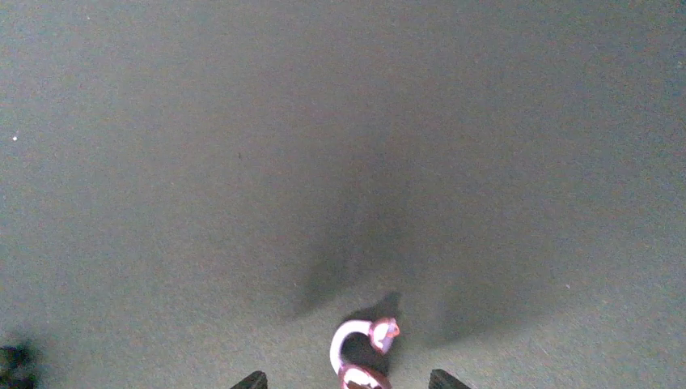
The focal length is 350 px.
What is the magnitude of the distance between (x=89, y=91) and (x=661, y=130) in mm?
240

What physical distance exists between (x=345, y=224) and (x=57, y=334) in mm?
135

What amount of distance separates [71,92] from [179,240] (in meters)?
0.095

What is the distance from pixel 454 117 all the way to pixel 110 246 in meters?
0.156

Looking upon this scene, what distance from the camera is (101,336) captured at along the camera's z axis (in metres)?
0.147

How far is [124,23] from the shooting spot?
6.66 inches

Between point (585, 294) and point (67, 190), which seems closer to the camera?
point (585, 294)

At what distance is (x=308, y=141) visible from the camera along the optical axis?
145 mm

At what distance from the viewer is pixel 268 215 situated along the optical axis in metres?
0.143

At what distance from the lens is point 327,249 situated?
137 millimetres

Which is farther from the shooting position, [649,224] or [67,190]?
[67,190]

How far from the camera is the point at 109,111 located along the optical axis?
163 millimetres

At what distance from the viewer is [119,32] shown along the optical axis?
169 millimetres

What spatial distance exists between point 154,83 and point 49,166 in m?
0.064

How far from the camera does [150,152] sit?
15.6 centimetres

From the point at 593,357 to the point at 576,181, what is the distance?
0.060 metres

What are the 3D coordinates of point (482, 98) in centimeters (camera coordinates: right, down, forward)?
(5.6, -3.8, 13.5)

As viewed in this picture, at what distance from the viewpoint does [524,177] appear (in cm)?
12.9

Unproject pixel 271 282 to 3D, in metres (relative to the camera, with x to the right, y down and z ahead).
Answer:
(-0.027, 0.034, 0.139)

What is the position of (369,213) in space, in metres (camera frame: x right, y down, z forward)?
(0.012, 0.007, 0.136)
